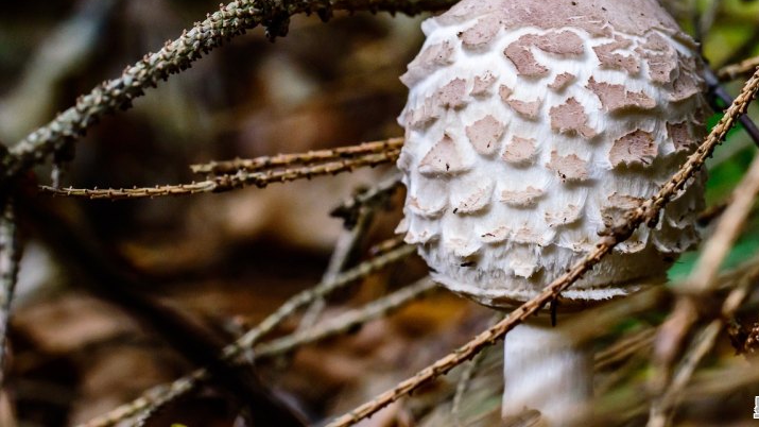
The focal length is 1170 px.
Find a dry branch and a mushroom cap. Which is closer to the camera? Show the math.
Dry branch: pixel (297, 158), depth ≈ 23.7 cm
Mushroom cap: pixel (548, 135), depth ≈ 20.5 cm
Depths: 20.5 < 23.7
Closer to the camera: mushroom cap
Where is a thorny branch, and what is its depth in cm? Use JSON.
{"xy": [230, 178], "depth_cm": 21.7}
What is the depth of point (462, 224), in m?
0.211
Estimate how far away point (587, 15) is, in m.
0.212
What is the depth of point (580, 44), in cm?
20.6
